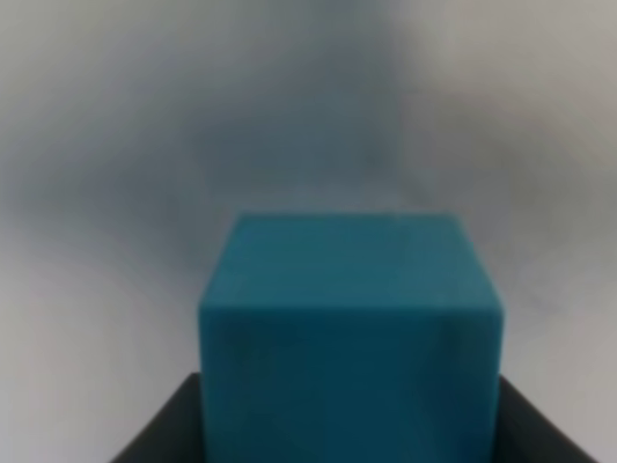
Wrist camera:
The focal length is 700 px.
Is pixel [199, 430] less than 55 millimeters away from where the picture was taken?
No.
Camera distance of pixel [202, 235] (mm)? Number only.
163
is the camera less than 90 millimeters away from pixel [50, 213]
No.
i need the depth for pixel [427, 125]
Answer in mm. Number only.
151
